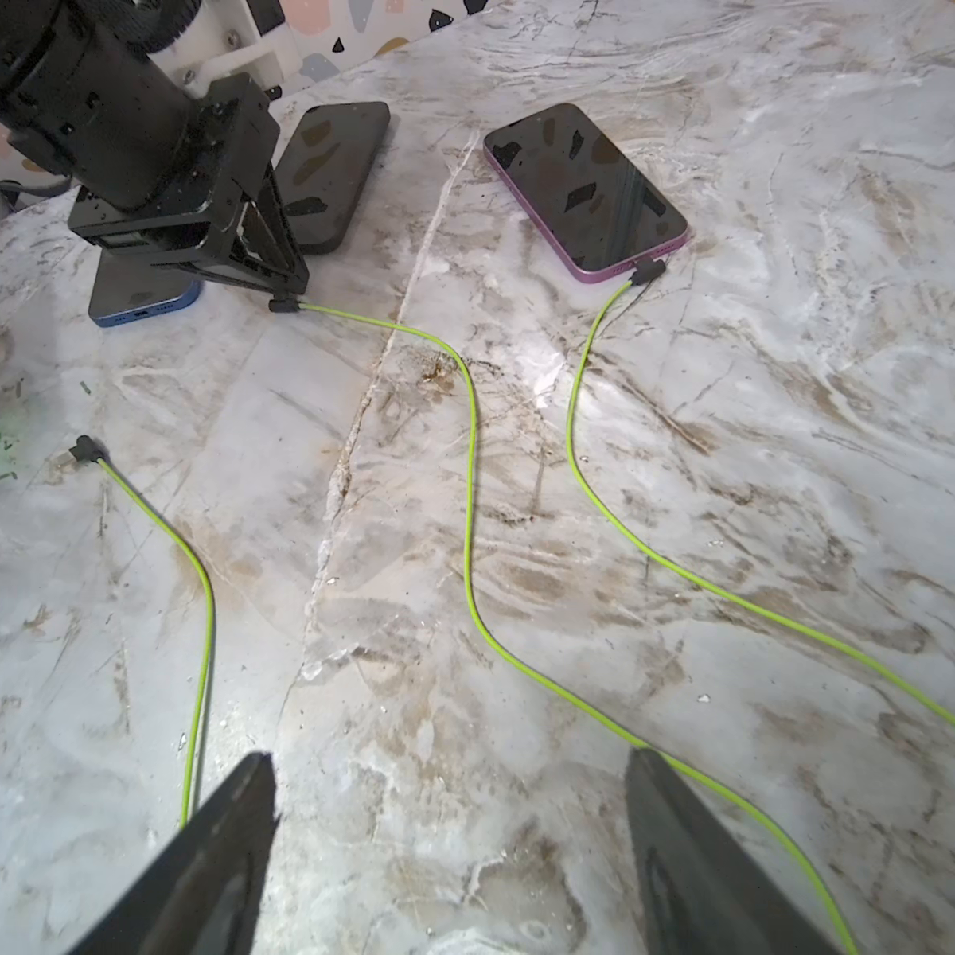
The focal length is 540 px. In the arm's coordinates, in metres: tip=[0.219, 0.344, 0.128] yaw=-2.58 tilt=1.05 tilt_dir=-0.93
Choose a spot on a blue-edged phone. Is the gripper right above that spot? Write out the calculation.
Blue-edged phone: at (146, 296)
Where the gripper would land: (495, 815)
Offset right in the picture ≈ -0.211 m
Offset up in the picture ≈ 0.262 m
Picture right, in the arm's axes = (cos(yaw), sin(yaw)) = (cos(-2.58), sin(-2.58)) = (-0.846, -0.533)
Picture up, in the arm's axes = (-sin(yaw), cos(yaw)) = (0.533, -0.846)
Move = offset right × picture right + offset up × picture up = -0.211 × (-0.846, -0.533) + 0.262 × (0.533, -0.846) = (0.318, -0.109) m
Target = tip + move = (0.219, 0.344) + (0.318, -0.109) = (0.537, 0.235) m
Distance to move = √(0.318² + (-0.109)²) = 0.336 m
Lined up (within 0.02 m)? 0.336 ≥ 0.02, so no
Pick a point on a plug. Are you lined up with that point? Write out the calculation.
Plug: at (651, 272)
Where the gripper would land: (495, 815)
Offset right in the picture ≈ 0.093 m
Offset up in the picture ≈ 0.237 m
Picture right, in the arm's axes = (cos(yaw), sin(yaw)) = (cos(-2.58), sin(-2.58)) = (-0.846, -0.533)
Picture up, in the arm's axes = (-sin(yaw), cos(yaw)) = (0.533, -0.846)
Move = offset right × picture right + offset up × picture up = 0.093 × (-0.846, -0.533) + 0.237 × (0.533, -0.846) = (0.048, -0.250) m
Target = tip + move = (0.219, 0.344) + (0.048, -0.250) = (0.267, 0.094) m
Distance to move = √(0.048² + (-0.250)²) = 0.255 m
Lined up (within 0.02 m)? 0.255 ≥ 0.02, so no
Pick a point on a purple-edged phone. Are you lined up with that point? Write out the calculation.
Purple-edged phone: at (587, 189)
Where the gripper would land: (495, 815)
Offset right in the picture ≈ 0.067 m
Offset up in the picture ≈ 0.306 m
Picture right, in the arm's axes = (cos(yaw), sin(yaw)) = (cos(-2.58), sin(-2.58)) = (-0.846, -0.533)
Picture up, in the arm's axes = (-sin(yaw), cos(yaw)) = (0.533, -0.846)
Move = offset right × picture right + offset up × picture up = 0.067 × (-0.846, -0.533) + 0.306 × (0.533, -0.846) = (0.106, -0.295) m
Target = tip + move = (0.219, 0.344) + (0.106, -0.295) = (0.325, 0.049) m
Distance to move = √(0.106² + (-0.295)²) = 0.313 m
Lined up (within 0.02 m)? 0.313 ≥ 0.02, so no
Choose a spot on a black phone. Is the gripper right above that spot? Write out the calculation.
Black phone: at (333, 177)
Where the gripper would land: (495, 815)
Offset right in the picture ≈ -0.099 m
Offset up in the picture ≈ 0.353 m
Picture right, in the arm's axes = (cos(yaw), sin(yaw)) = (cos(-2.58), sin(-2.58)) = (-0.846, -0.533)
Picture up, in the arm's axes = (-sin(yaw), cos(yaw)) = (0.533, -0.846)
Move = offset right × picture right + offset up × picture up = -0.099 × (-0.846, -0.533) + 0.353 × (0.533, -0.846) = (0.272, -0.246) m
Target = tip + move = (0.219, 0.344) + (0.272, -0.246) = (0.491, 0.098) m
Distance to move = √(0.272² + (-0.246)²) = 0.367 m
Lined up (within 0.02 m)? 0.367 ≥ 0.02, so no
